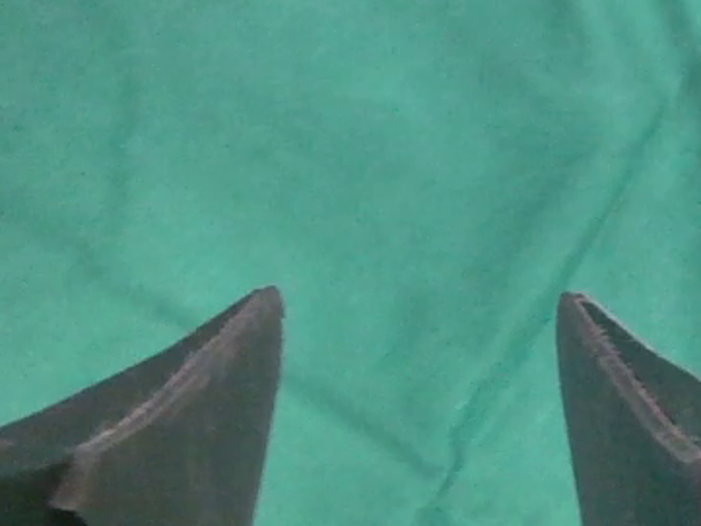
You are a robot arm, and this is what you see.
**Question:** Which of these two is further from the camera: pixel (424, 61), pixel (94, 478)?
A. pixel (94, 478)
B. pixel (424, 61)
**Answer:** B

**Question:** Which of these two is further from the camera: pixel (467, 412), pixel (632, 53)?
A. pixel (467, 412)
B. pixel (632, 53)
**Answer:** A

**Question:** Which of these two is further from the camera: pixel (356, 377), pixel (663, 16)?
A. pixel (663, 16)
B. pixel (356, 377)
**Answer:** B

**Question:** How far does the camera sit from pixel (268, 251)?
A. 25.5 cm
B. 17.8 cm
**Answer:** A

